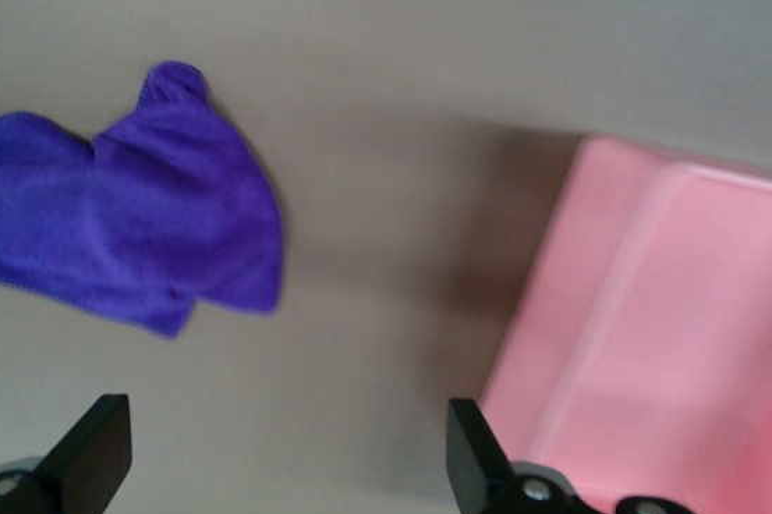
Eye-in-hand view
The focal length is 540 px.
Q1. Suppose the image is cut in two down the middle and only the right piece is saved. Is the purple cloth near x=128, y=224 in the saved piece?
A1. no

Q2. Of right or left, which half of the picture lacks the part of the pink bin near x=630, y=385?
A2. left

